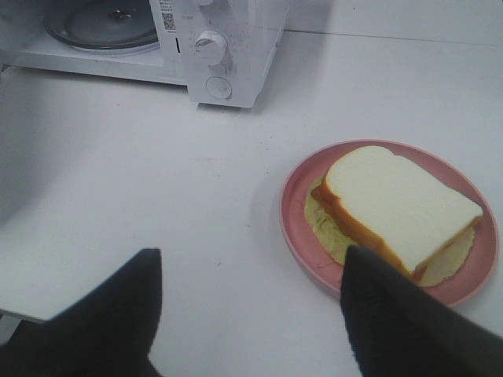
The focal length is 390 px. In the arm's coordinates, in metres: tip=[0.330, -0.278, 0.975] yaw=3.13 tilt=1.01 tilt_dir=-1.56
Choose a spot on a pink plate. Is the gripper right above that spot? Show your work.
Pink plate: pixel (302, 228)
Going straight down, the gripper lands: below the image
Error right in the image ≈ 0.050 m
Error up in the image ≈ 0.155 m
Image right, in the arm's axes = (cos(yaw), sin(yaw)) = (cos(3.13), sin(3.13)) = (-1.000, 0.012)
Image up, in the arm's axes = (-sin(yaw), cos(yaw)) = (-0.012, -1.000)
Move = error right × image right + error up × image up = 0.050 × (-1.000, 0.012) + 0.155 × (-0.012, -1.000) = (-0.052, -0.154) m
Target = tip + move = (0.330, -0.278) + (-0.052, -0.154) = (0.278, -0.432) m
Length of the move = √((-0.052)² + (-0.154)²) = 0.163 m
Lined up (within 0.02 m)? 0.163 ≥ 0.02, so no
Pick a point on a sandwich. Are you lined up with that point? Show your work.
Sandwich: pixel (397, 204)
Going straight down, the gripper lands: below the image
Error right in the image ≈ 0.136 m
Error up in the image ≈ 0.155 m
Image right, in the arm's axes = (cos(yaw), sin(yaw)) = (cos(3.13), sin(3.13)) = (-1.000, 0.012)
Image up, in the arm's axes = (-sin(yaw), cos(yaw)) = (-0.012, -1.000)
Move = error right × image right + error up × image up = 0.136 × (-1.000, 0.012) + 0.155 × (-0.012, -1.000) = (-0.138, -0.153) m
Target = tip + move = (0.330, -0.278) + (-0.138, -0.153) = (0.192, -0.431) m
Length of the move = √((-0.138)² + (-0.153)²) = 0.206 m
Lined up (within 0.02 m)? 0.206 ≥ 0.02, so no
